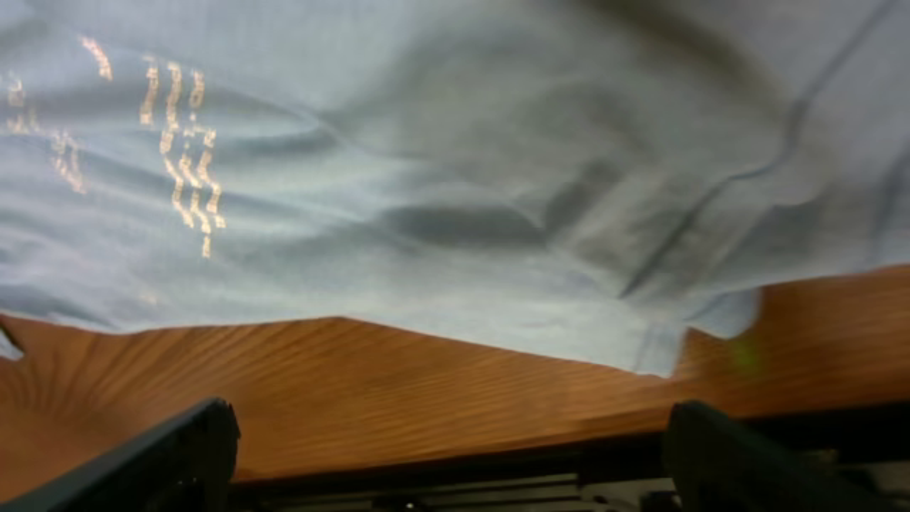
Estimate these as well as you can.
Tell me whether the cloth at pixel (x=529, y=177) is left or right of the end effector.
right
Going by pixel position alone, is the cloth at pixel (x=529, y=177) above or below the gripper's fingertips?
above
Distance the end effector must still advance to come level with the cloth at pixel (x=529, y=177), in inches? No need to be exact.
3in
